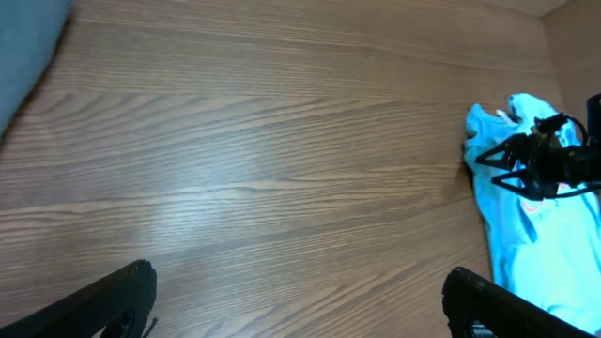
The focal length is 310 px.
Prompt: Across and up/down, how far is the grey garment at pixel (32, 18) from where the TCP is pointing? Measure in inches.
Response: Roughly 9.6 inches to the left and 2.9 inches up.

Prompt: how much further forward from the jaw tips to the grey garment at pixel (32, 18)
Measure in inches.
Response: Around 9.3 inches to go.

